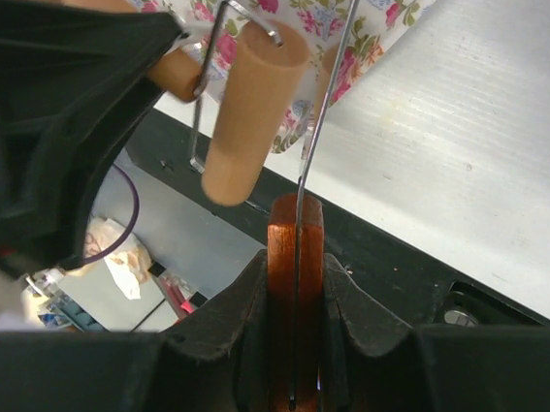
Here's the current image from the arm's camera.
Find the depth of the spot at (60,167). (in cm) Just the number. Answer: 16.7
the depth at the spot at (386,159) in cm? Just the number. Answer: 25.8
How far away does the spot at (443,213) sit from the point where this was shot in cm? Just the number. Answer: 25.8
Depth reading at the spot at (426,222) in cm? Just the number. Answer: 27.4
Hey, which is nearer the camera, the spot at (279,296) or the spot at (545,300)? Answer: spot at (279,296)
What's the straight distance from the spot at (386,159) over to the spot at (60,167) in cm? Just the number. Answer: 17.7
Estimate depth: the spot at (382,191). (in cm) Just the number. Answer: 28.3
